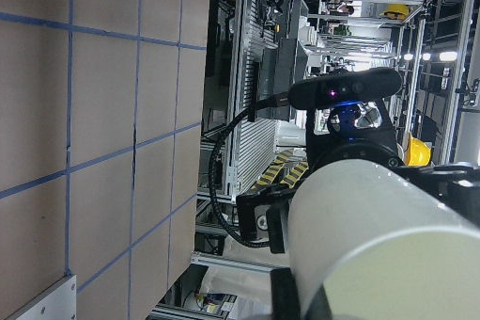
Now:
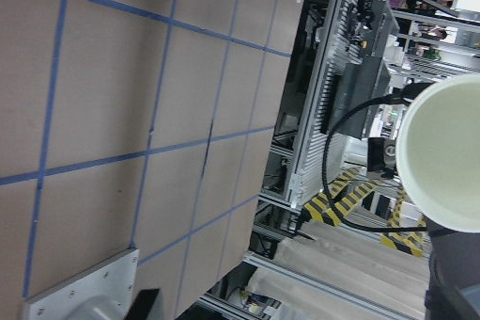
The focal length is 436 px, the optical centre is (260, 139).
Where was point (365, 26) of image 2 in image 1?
[276, 10]
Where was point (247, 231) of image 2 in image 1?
[190, 232]
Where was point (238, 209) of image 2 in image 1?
[177, 212]
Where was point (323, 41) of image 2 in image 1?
[237, 31]
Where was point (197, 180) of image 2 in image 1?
[129, 190]
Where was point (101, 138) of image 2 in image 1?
[12, 165]
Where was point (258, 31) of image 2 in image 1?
[169, 27]
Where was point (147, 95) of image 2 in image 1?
[56, 110]
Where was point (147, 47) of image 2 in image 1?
[48, 58]
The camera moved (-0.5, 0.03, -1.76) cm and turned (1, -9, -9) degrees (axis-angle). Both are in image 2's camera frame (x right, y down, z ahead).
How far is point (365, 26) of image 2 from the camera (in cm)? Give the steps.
In image 1: (276, 10)
Lens distortion: small
With the camera's turn undone = (276, 10) rotated by (-1, 9, 9) degrees = (365, 25)
Disparity in y = 25 - 26 = -1 px, too small to triangulate
Depth ~ 237.3 cm
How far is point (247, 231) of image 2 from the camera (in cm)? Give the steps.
In image 1: (190, 232)
Lens distortion: small
With the camera's turn undone = (190, 232) rotated by (-1, 9, 9) degrees = (245, 232)
Disparity in x = 245 - 247 = -2 px, too small to triangulate
Depth ~ 153.0 cm
